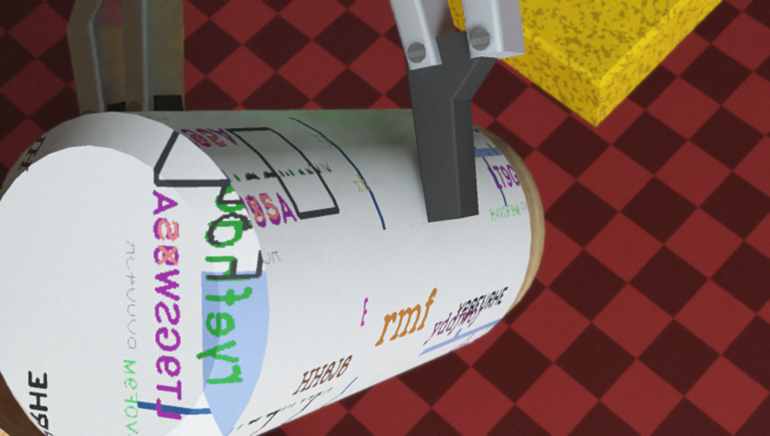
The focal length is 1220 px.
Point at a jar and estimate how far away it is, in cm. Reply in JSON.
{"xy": [241, 266], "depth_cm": 21.0}
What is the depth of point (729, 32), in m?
1.374
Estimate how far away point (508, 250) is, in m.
0.310
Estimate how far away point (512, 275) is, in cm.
31.6
